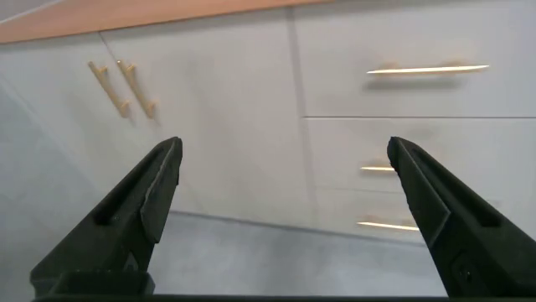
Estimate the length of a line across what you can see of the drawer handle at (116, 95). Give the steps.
True size ≈ 12.5 cm
Edge pixels: (99, 68), (127, 113)
Apparent size = sqrt((127 - 99)^2 + (113 - 68)^2) = 53 px
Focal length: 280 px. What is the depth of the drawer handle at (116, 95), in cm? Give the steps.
Distance from the camera = focal length * true size / apparent size = 280 * 12.5 / 53 = 66.0 cm
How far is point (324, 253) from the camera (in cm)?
90.2
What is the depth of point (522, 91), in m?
0.438
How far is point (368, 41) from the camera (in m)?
0.442
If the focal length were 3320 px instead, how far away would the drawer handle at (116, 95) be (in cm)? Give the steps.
Distance from the camera = focal length * true size / apparent size = 3320 * 12.5 / 53 = 783.0 cm
